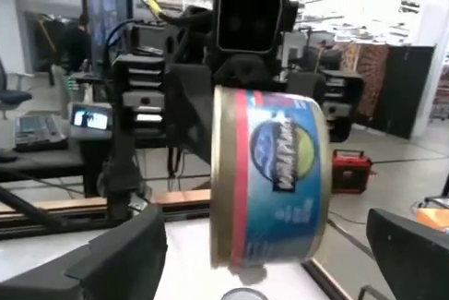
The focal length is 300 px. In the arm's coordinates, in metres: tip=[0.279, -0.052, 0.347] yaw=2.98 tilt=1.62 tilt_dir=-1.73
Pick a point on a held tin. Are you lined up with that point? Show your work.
Held tin: pixel (267, 175)
Where the gripper would land if it went straight down: below the picture
Offset right in the picture ~ -0.003 m
Offset up in the picture ~ 0.010 m
Picture right, in the arm's axes = (cos(yaw), sin(yaw)) = (cos(2.98), sin(2.98)) = (-0.987, 0.161)
Picture up, in the arm's axes = (-sin(yaw), cos(yaw)) = (-0.161, -0.987)
Move = offset right * picture right + offset up * picture up = -0.003 * (-0.987, 0.161) + 0.010 * (-0.161, -0.987) = (0.001, -0.010) m
Target = tip + move = (0.279, -0.052) + (0.001, -0.010) = (0.280, -0.062) m
Distance to move = sqrt(0.001**2 + (-0.010)**2) = 0.010 m
Lined up (within 0.02 m)? 0.010 < 0.02, so yes
